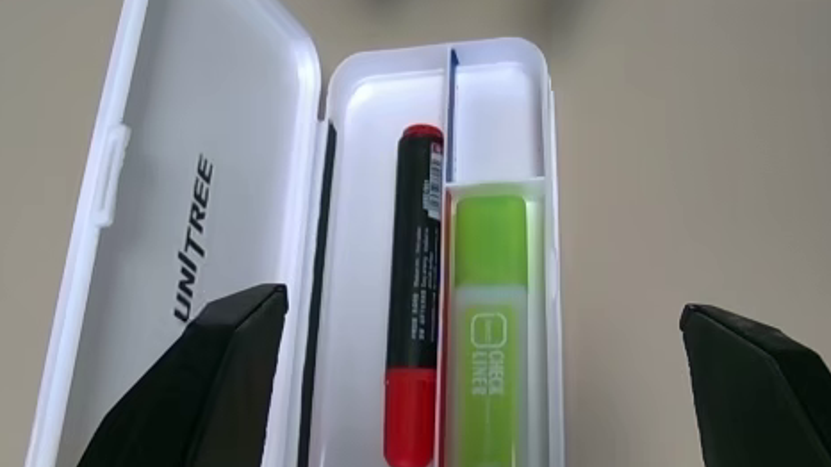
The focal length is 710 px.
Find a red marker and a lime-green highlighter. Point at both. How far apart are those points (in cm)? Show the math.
Red marker: at (414, 273), depth ~ 24.1 cm
Lime-green highlighter: at (491, 223), depth ~ 24.4 cm
Difference across the image ~ 3.2 cm
Depth difference = 24.4 - 24.1 = 0.3 cm
Total distance = sqrt(difference across the image**2 + depth difference**2) = sqrt(3.2**2 + 0.3**2) = 3.2 cm
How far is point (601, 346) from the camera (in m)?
0.236
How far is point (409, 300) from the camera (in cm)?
23.8
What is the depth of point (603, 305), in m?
0.240
